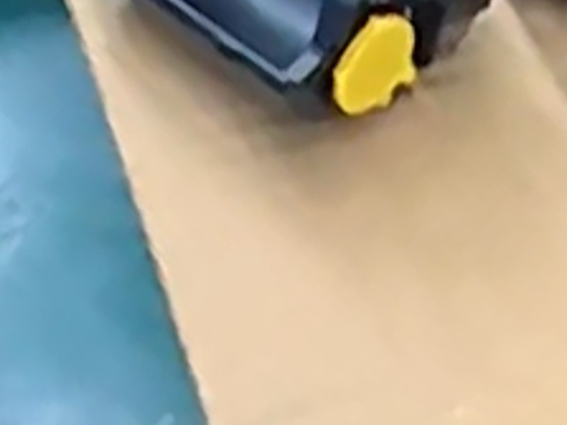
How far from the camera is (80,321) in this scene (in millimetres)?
338

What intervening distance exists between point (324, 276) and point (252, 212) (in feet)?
0.06

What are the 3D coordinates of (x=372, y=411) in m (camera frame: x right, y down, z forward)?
(0.015, 0.034, 0.263)

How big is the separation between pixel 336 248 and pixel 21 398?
0.285ft

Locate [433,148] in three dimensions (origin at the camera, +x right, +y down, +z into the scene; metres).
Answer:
(0.029, -0.012, 0.297)

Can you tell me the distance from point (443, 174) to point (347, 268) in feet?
0.10

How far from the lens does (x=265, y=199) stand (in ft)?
0.93

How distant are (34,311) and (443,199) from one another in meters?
0.10

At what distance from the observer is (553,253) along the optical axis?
28.4 centimetres

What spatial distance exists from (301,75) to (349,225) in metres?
0.03

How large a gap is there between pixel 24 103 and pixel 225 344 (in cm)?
12.4

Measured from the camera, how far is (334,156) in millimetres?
292

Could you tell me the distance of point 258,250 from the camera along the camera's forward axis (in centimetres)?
27.5

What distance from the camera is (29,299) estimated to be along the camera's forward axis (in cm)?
34.0

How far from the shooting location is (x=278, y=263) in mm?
275

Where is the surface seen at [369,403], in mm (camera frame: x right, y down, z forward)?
(15, 33, 263)

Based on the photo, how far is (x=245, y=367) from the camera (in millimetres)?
266

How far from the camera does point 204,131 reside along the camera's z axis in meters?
0.29

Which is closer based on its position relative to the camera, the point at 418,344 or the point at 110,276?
the point at 418,344
